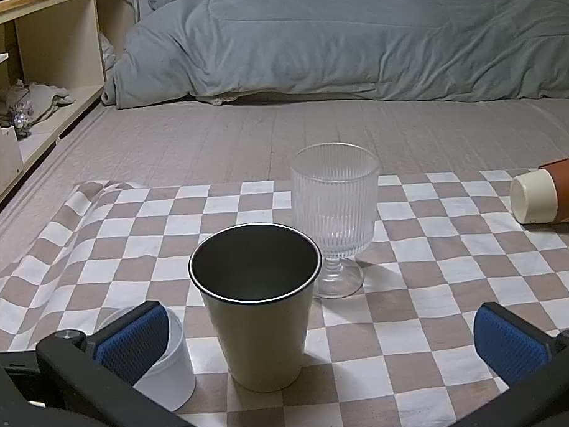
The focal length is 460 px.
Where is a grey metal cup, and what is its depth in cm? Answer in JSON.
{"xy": [255, 304], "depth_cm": 25.2}
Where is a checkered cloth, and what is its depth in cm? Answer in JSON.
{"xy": [422, 241], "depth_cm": 47.3}
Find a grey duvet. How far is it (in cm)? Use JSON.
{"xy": [416, 30], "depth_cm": 110.9}
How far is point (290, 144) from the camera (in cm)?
89.1
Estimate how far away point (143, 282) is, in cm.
40.8
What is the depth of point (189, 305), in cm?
38.7
